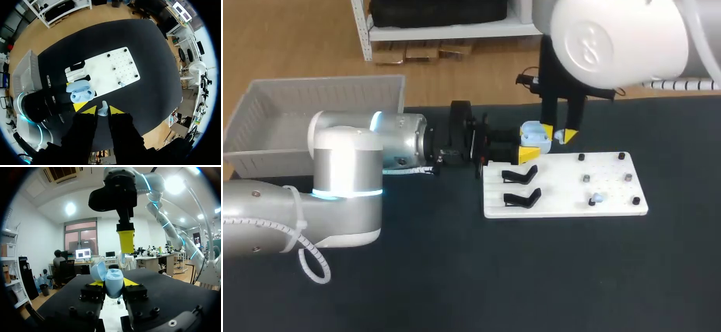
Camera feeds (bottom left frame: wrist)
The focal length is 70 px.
Any idea how far the spot at (152, 227) is from the case seen at (113, 283)?
Answer:
3.68 m.
How far does the camera sit from the spot at (82, 211)?
Answer:
2.17 m.
Distance from camera: which is greater, the case seen at (113, 283) or the spot at (87, 212)?
Answer:
The spot at (87, 212).
Estimate how far from the lens the spot at (122, 265) is.
Answer:
1.23 m.
Let me check the distance from the spot at (87, 212) to the spot at (82, 211).
Answer:
0.23 m.
Please report the distance between the lens and the spot at (98, 265).
Answer:
0.10 m.
Camera-to-spot at (152, 227) range?
Answer:
3.02 m.
What's the distance from my viewpoint to the spot at (121, 220)?
Answer:
0.11 m.
